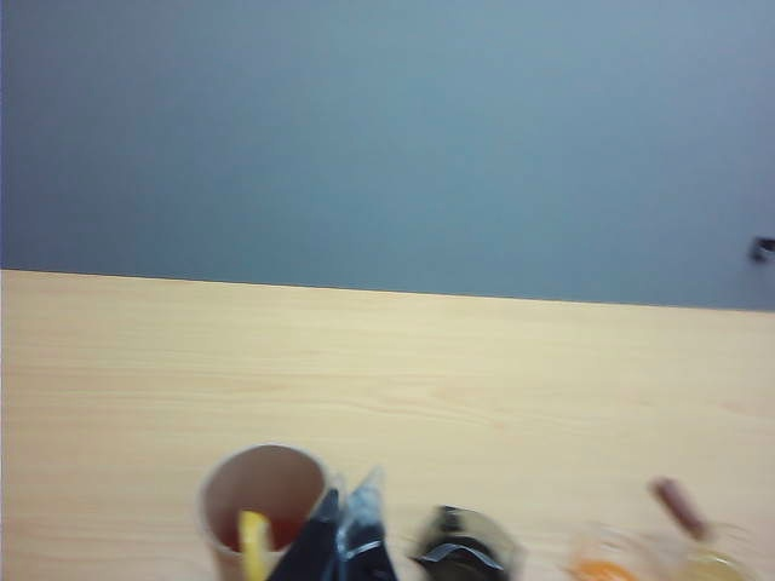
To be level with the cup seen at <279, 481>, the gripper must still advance 0.176 meters.
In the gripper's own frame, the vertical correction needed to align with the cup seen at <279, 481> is 0.188 meters down.
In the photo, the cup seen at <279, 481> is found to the left of the gripper.
